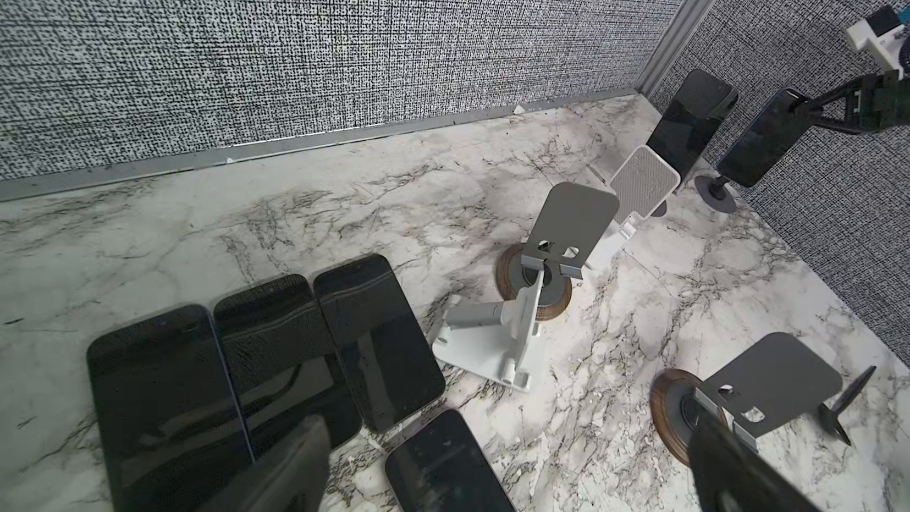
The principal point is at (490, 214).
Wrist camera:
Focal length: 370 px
Input: How is the black phone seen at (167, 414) positioned relative to the camera? Give its x, y, z in cm, where the axes are x right, y down, z forward.
Output: (-23.9, 12.3, 25.9)
